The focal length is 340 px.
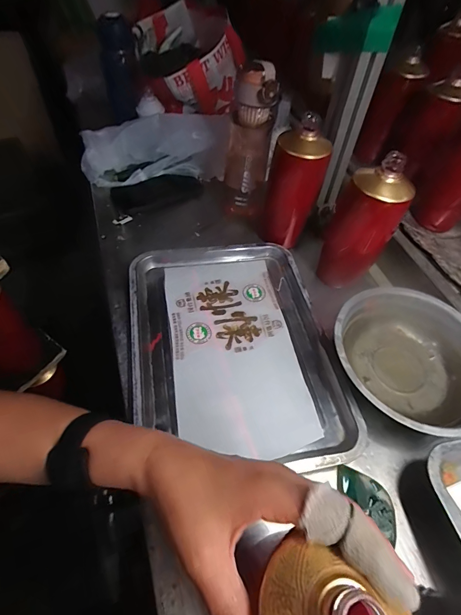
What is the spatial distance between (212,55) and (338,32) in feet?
0.872

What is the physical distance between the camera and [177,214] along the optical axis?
0.617 m

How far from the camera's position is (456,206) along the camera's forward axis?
22.69 inches

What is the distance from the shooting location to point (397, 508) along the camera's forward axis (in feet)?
1.163

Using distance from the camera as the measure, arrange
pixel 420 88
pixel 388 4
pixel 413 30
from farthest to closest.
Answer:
pixel 413 30
pixel 420 88
pixel 388 4

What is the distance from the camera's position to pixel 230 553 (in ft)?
0.618

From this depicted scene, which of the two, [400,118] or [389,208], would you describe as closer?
[389,208]

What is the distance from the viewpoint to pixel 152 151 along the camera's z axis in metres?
0.627

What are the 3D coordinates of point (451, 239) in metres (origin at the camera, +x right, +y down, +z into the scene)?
(0.393, -0.121, 0.599)

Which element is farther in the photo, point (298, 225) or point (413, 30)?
point (413, 30)

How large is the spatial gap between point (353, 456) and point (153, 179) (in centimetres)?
57.1

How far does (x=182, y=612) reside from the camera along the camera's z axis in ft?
0.950

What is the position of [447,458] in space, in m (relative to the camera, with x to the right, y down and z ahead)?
(0.221, 0.154, 0.343)

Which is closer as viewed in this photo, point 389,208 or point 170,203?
point 389,208

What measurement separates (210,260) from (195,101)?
34.7 centimetres

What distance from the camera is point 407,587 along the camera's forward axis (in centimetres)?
16.5

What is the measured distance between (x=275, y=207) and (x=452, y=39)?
660mm

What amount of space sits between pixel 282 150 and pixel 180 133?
0.675ft

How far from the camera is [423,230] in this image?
60.4 centimetres

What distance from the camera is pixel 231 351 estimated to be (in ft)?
1.482

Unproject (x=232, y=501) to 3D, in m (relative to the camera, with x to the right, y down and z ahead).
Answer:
(0.001, 0.114, 0.198)

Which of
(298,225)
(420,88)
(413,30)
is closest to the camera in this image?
(298,225)

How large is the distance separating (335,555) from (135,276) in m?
0.406
